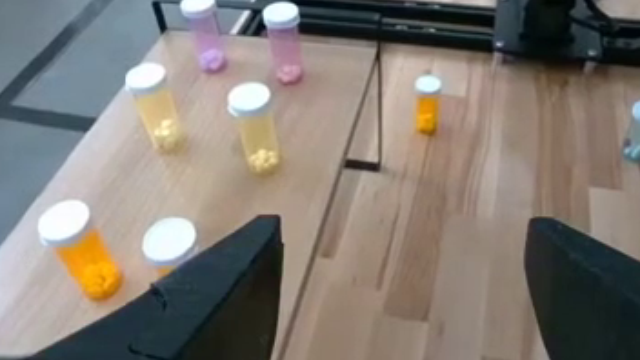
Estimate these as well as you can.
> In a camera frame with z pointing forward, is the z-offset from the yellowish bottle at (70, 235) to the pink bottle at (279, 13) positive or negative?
positive
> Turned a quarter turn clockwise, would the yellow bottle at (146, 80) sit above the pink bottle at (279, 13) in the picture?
yes
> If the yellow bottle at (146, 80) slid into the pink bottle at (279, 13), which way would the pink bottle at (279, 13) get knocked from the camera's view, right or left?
right
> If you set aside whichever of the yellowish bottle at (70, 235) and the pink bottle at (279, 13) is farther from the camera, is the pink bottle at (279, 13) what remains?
no
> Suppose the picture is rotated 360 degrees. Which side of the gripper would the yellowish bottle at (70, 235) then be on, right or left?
left
